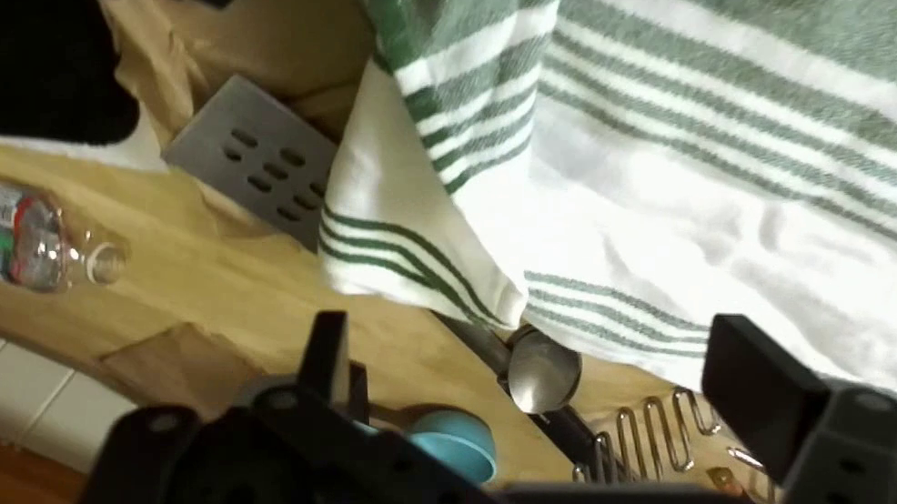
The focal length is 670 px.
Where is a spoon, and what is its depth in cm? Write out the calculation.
Pixel: (544, 369)
Opposite edges: (510, 358), (572, 395)
Apparent span = sqrt((572 - 510)^2 + (395 - 358)^2) = 72 px
True span: about 4.4 cm
Depth = focal length * true span / apparent span = 670 * 4.4 / 72 = 40.9 cm
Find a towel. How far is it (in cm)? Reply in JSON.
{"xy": [658, 146], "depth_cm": 28.0}
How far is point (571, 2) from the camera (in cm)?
24.4
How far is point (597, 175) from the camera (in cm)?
30.1
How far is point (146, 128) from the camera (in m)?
0.379
